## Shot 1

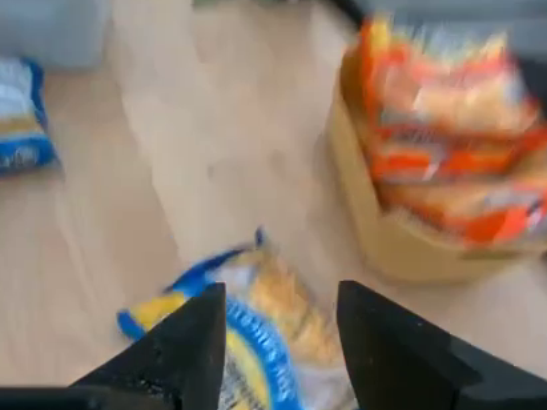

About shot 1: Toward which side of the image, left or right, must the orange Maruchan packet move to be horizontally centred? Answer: Left.
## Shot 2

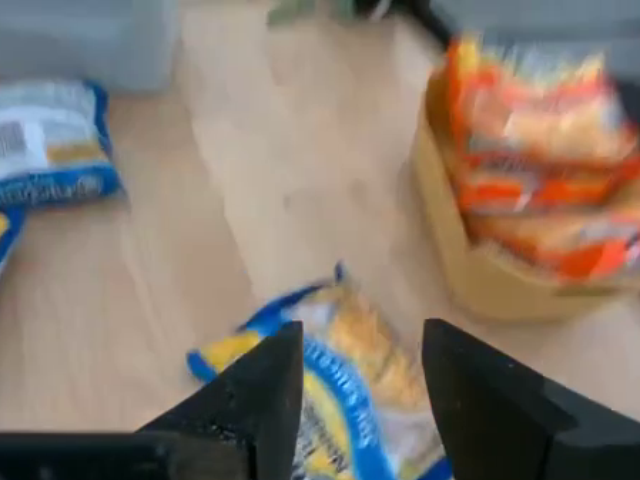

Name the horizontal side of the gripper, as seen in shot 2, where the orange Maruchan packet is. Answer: Right.
